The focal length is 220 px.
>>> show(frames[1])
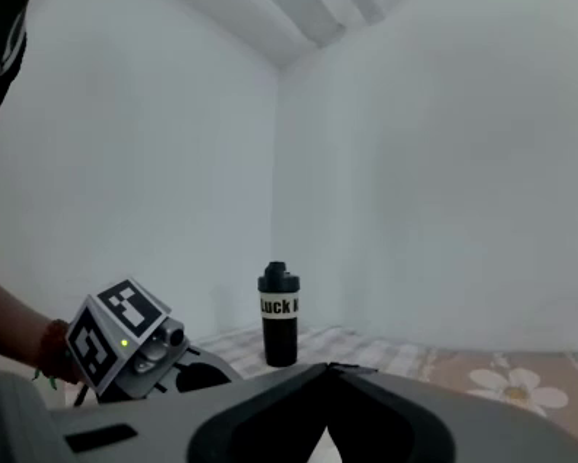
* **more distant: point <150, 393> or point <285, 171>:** Point <285, 171>.
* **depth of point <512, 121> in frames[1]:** 0.339 metres.
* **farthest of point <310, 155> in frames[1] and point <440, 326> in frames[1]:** Point <310, 155> in frames[1].
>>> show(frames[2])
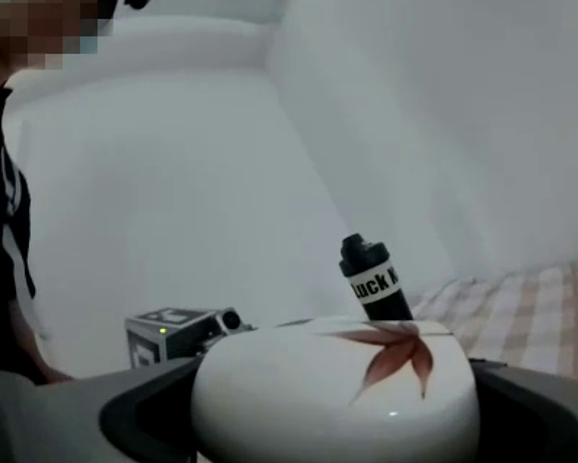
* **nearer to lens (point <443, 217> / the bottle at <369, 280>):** The bottle at <369, 280>.
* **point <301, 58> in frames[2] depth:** 0.683 metres.
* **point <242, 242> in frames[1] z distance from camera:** 0.753 metres.
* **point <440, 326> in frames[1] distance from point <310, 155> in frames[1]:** 0.664 metres.
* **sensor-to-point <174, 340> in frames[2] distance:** 0.141 metres.
